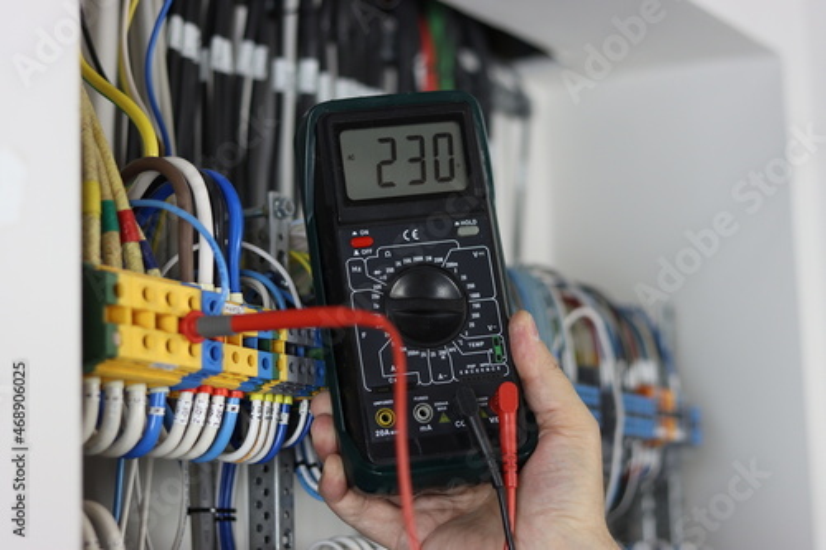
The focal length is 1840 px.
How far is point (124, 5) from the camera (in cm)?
101.7
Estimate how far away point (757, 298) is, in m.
1.396
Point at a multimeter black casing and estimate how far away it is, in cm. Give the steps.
Pixel: (408, 289)
Edge pixels: (389, 98), (431, 484)
Size in the image = sqrt((431 - 389)^2 + (484 - 98)^2) = 388 px
Real size: about 20.3 cm
Distance = focal length * real size / size in the image = 1840 * 20.3 / 388 = 96.3 cm
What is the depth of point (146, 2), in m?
1.071
